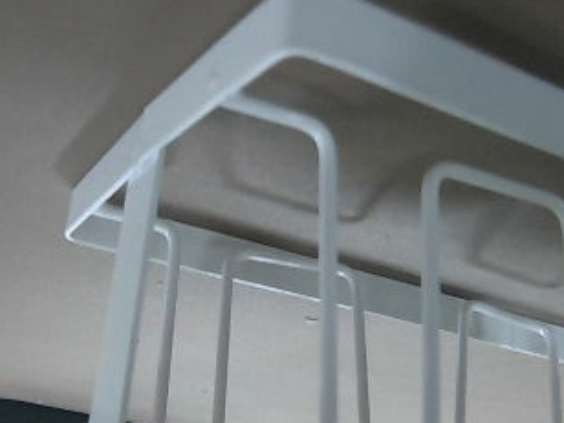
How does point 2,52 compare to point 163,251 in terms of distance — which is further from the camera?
point 163,251

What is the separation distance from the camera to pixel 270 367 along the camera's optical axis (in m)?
0.475

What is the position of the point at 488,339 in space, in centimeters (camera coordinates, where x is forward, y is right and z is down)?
(31.1, 7.5, 4.7)

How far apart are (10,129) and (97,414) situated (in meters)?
0.081

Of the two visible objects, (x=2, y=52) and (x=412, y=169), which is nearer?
(x=2, y=52)

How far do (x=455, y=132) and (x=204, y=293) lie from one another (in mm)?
176

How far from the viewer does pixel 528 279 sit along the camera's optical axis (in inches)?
11.25

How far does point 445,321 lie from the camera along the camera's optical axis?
0.307 meters

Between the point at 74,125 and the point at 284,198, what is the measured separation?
0.063 metres

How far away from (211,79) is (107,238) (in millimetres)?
101

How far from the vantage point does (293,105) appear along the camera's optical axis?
187 millimetres

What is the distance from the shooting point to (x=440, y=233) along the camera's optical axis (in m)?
0.253

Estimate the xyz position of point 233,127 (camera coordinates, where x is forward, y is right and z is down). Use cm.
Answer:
(20.0, -1.1, -2.0)

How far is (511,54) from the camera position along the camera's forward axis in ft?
0.530

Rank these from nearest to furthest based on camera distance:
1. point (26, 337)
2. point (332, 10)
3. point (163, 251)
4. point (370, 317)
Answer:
1. point (332, 10)
2. point (163, 251)
3. point (370, 317)
4. point (26, 337)

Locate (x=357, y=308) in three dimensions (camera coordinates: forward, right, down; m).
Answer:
(0.281, 0.025, 0.032)

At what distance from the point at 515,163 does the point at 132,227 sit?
3.60 inches

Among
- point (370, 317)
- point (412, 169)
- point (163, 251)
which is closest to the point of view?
point (412, 169)

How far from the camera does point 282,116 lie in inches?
6.68

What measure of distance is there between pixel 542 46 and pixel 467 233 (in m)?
0.100

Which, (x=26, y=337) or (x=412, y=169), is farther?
(x=26, y=337)

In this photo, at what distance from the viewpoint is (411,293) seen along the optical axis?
30.1 centimetres

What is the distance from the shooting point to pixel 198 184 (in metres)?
0.235
